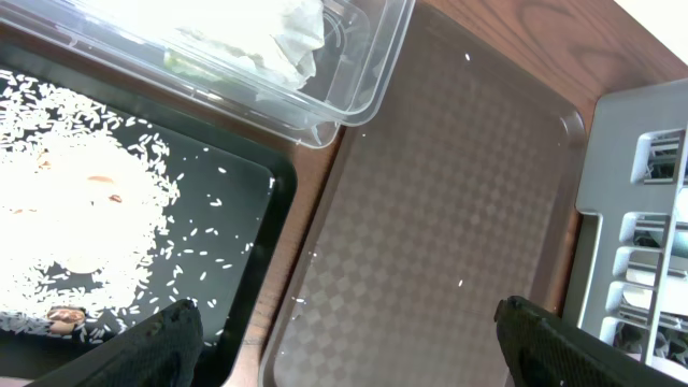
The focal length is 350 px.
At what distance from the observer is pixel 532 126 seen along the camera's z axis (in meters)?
0.415

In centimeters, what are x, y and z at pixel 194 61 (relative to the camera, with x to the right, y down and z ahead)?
(-9.5, -8.2, 21.4)

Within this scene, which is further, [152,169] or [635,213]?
[635,213]

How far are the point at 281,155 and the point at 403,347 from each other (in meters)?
0.223

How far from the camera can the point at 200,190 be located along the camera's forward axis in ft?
0.901

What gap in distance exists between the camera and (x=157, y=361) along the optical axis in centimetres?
7.5

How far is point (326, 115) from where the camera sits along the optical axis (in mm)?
216

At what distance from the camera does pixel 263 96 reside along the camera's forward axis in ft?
0.863

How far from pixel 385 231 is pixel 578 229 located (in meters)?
0.281

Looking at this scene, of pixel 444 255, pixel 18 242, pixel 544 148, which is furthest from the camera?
pixel 544 148

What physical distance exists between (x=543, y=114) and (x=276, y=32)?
13.10 inches

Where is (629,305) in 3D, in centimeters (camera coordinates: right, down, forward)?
(30.2, 11.9, 36.9)

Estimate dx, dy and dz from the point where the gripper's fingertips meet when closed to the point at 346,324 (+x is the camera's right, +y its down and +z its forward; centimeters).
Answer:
(0.0, 8.7, 22.8)

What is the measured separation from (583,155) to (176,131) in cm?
47.0

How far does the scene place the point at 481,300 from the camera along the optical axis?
1.260 ft

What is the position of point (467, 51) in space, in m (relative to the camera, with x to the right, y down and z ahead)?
(0.129, -0.155, 0.375)

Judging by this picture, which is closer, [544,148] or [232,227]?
[232,227]

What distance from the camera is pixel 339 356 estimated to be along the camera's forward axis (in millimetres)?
321

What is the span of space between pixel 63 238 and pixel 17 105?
3.66 inches

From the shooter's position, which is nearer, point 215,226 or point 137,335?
point 137,335

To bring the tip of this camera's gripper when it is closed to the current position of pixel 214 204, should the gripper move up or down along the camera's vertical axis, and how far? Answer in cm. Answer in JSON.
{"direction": "up", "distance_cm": 2.5}

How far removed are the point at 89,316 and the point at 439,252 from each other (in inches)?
11.96

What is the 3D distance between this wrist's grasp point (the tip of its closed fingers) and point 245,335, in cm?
20.8

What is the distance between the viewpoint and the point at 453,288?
370 mm

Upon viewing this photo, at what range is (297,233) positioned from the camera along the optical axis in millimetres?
307

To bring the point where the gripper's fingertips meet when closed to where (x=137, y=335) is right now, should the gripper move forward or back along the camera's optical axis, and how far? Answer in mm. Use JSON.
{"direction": "back", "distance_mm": 25}

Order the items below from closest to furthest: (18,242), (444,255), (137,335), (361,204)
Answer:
1. (137,335)
2. (18,242)
3. (361,204)
4. (444,255)
